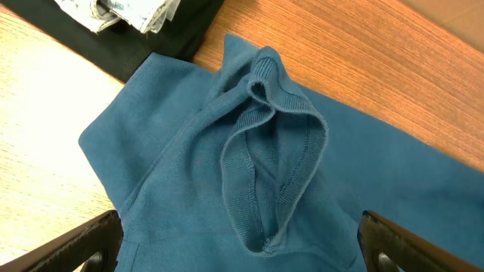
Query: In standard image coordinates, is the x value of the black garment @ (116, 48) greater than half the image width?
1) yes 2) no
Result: 2
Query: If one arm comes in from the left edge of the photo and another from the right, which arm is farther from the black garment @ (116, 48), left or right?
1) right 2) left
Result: 1
